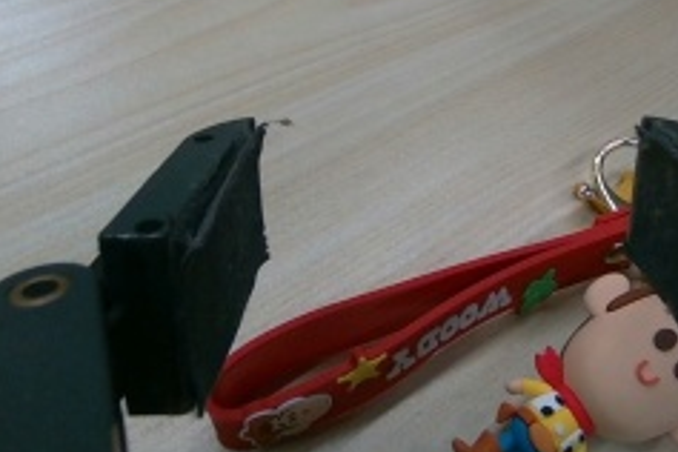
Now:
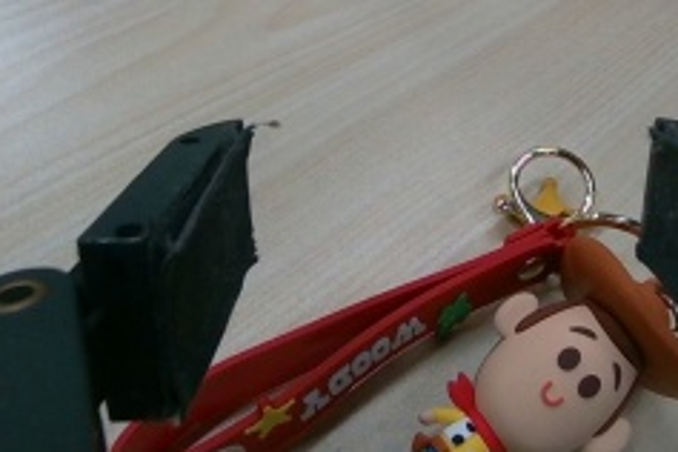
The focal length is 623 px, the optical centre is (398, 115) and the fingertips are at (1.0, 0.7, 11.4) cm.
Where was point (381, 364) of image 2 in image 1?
[469, 331]
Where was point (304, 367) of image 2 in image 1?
[392, 326]
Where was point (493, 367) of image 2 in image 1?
[582, 343]
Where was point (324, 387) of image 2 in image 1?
[413, 347]
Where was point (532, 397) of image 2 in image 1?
[625, 374]
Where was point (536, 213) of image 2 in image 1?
[618, 200]
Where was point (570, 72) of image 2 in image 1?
[649, 72]
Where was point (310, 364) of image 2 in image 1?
[398, 324]
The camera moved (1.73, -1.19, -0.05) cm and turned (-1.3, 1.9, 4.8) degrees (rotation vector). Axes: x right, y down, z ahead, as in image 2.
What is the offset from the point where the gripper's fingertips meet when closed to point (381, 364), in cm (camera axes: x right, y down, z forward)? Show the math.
Match in image 1: (469, 331)
Lens distortion: small
Corrected for the turn = (469, 331) rotated by (1.3, -1.9, -4.8) degrees = (465, 309)
Shift in x = 465 − 381 = 84 px
Pixels from centre = 465 − 398 = 67 px
Depth = (focal length × move right − pixels from centre × move ahead) ÷ shift = (623 × 1.73 − 67 × (-0.05)) ÷ 84 = (1077.79 − (-3.35)) ÷ 84 = 1081.14 ÷ 84 = 12.9 cm
Right of the camera = (x − centre x) × depth ÷ focal length = (381 − 398) × 12.9 ÷ 623 = -0.4 cm
Down from the camera = (y − centre y) × depth ÷ focal length = (364 − 115) × 12.9 ÷ 623 = 5.2 cm
Offset = (right, down, depth) − fingertips = (-0.4, 5.2, 12.9) − (1.0, 0.7, 11.4) = (-1.4, 4.5, 1.5) cm
Between the fingers? no
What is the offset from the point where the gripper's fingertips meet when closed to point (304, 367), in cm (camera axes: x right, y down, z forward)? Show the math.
Match in image 1: (392, 326)
Lens distortion: small
Corrected for the turn = (392, 326) rotated by (1.3, -1.9, -4.8) degrees = (388, 311)
Shift in x = 388 − 304 = 84 px
Pixels from centre = 388 − 398 = -10 px
Depth = (focal length × move right − pixels from centre × move ahead) ÷ shift = (623 × 1.73 − (-10) × (-0.05)) ÷ 84 = (1077.79 − 0.5) ÷ 84 = 1077.29 ÷ 84 = 12.8 cm
Right of the camera = (x − centre x) × depth ÷ focal length = (304 − 398) × 12.8 ÷ 623 = -1.9 cm
Down from the camera = (y − centre y) × depth ÷ focal length = (367 − 115) × 12.8 ÷ 623 = 5.2 cm
Offset = (right, down, depth) − fingertips = (-1.9, 5.2, 12.8) − (1.0, 0.7, 11.4) = (-2.9, 4.5, 1.4) cm
Between the fingers? no
